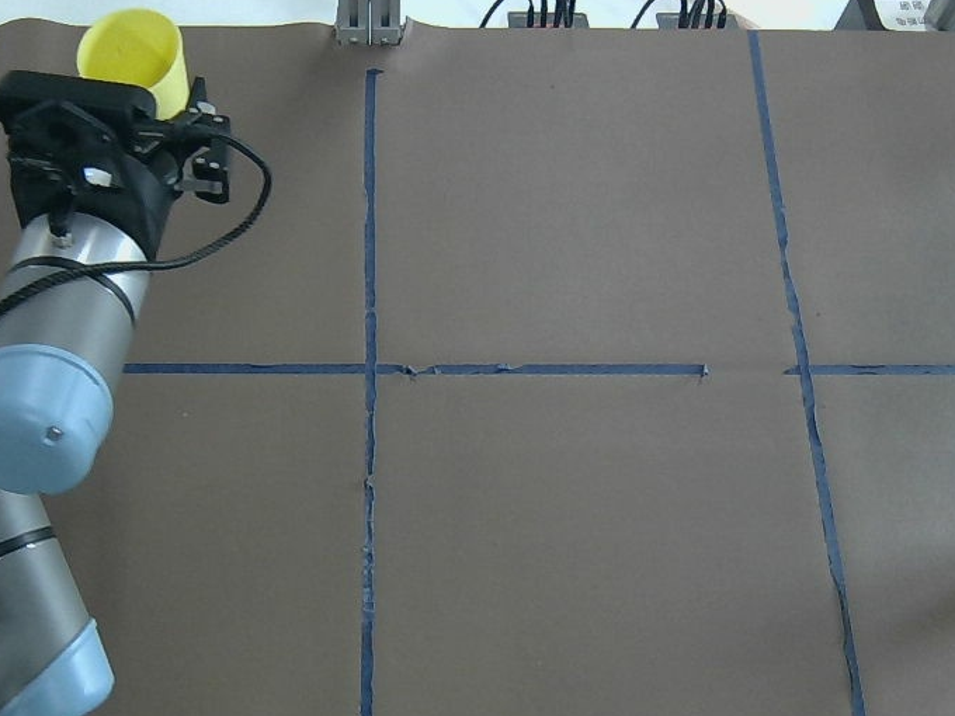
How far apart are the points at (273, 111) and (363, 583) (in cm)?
50.1
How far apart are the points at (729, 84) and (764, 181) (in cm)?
12.3
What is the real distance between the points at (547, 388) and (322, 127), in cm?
35.8
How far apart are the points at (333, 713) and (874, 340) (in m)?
0.600
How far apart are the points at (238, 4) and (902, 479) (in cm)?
92.2
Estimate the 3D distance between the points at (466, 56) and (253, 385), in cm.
43.5
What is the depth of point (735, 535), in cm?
84.6
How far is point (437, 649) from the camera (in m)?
0.807
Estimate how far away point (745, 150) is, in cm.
98.5
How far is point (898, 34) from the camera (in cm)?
104.1
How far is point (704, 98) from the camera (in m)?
1.015
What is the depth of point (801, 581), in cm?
82.8
